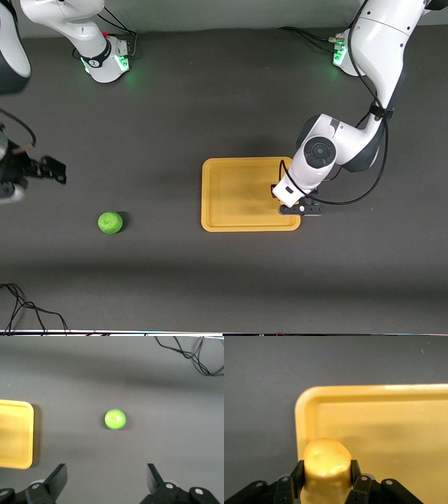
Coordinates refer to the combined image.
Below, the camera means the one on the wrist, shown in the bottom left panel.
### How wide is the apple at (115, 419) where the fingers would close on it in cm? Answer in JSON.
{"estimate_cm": 7.6}

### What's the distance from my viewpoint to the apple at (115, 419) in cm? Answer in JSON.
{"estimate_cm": 46.3}

